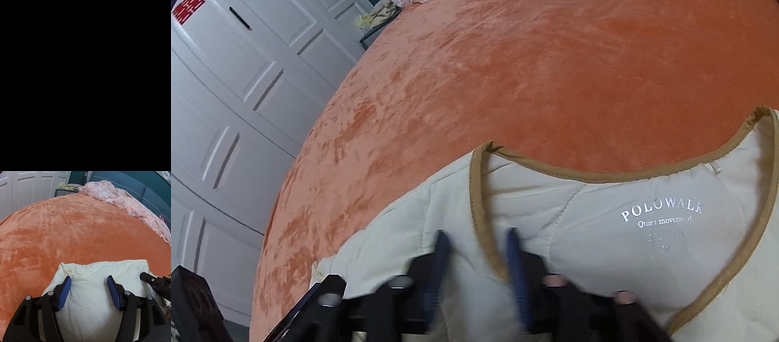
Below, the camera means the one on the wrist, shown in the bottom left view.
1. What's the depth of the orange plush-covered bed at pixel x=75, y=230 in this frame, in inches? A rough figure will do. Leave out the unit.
8
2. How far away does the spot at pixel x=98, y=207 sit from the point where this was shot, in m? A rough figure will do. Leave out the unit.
0.43
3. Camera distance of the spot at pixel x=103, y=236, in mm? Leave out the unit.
218
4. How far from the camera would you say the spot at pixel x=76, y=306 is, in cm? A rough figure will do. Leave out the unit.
9
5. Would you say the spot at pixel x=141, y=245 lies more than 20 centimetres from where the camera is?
yes
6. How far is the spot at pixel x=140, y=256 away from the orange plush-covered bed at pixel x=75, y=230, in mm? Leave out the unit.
207
